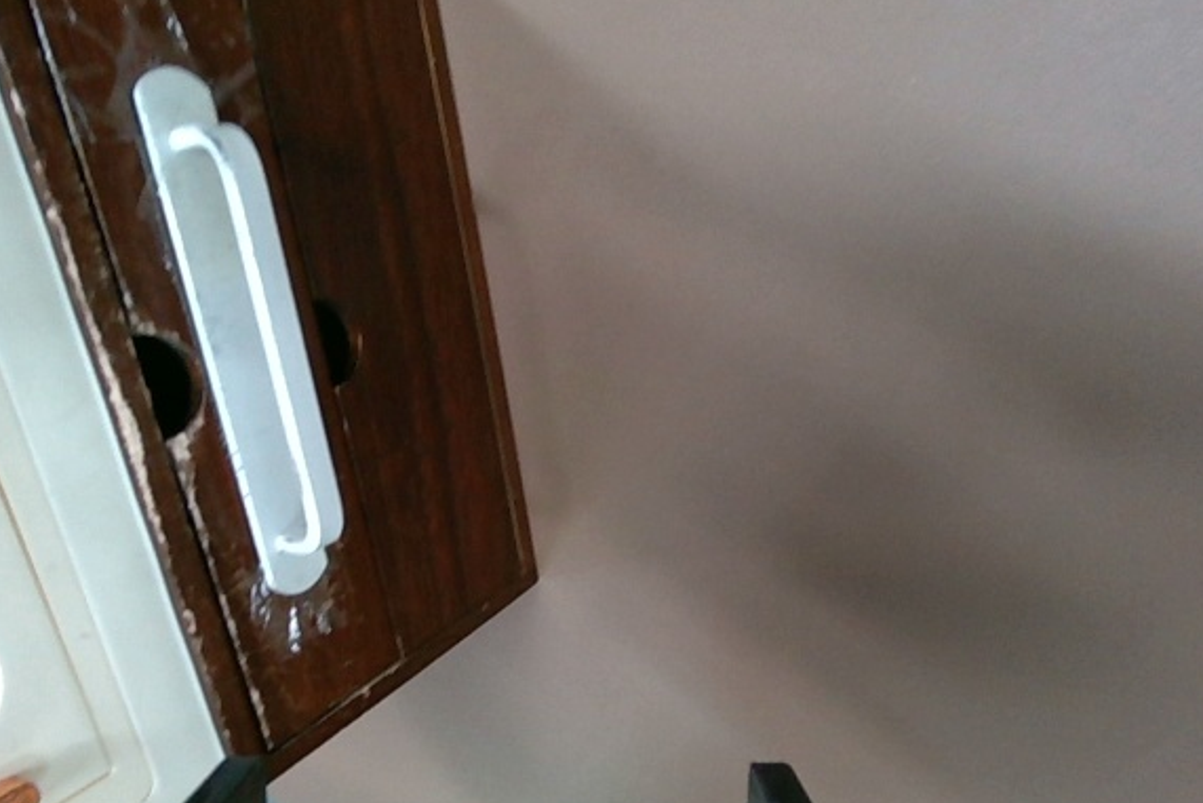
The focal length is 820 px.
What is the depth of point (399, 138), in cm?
39.2
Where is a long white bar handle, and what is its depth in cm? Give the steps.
Location: (203, 159)
Opposite edges: (179, 68), (316, 577)
Apparent span = √((316 − 179)² + (577 − 68)²) = 527 px
Physical span ≈ 21.2 cm
Distance = focal length × physical span ÷ apparent span = 820 × 21.2 ÷ 527 = 33.0 cm
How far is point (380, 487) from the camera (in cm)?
40.2
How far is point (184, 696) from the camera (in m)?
0.332
